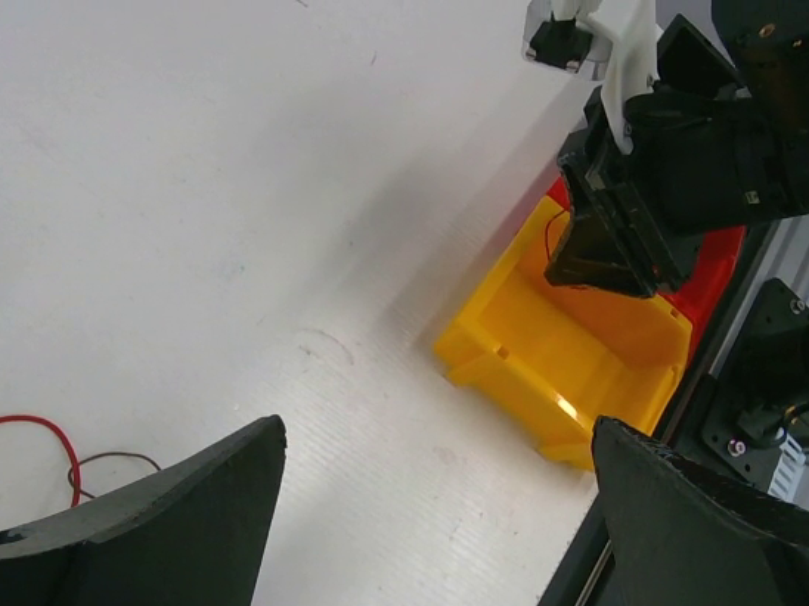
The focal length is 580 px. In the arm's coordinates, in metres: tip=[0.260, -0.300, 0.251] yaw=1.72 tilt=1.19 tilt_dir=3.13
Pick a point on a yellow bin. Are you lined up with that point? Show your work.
Yellow bin: at (566, 357)
Going straight down, the gripper lands at: (303, 485)
Error right in the image ≈ 0.195 m
Error up in the image ≈ 0.102 m
Image right, in the arm's axes = (cos(yaw), sin(yaw)) = (cos(1.72), sin(1.72)) = (-0.149, 0.989)
Image up, in the arm's axes = (-sin(yaw), cos(yaw)) = (-0.989, -0.149)
Move = error right × image right + error up × image up = 0.195 × (-0.149, 0.989) + 0.102 × (-0.989, -0.149) = (-0.130, 0.178) m
New position = tip + move = (0.260, -0.300) + (-0.130, 0.178) = (0.130, -0.122) m
Distance to move = √((-0.130)² + 0.178²) = 0.220 m
Lined up (within 0.02 m)? 0.220 ≥ 0.02, so no
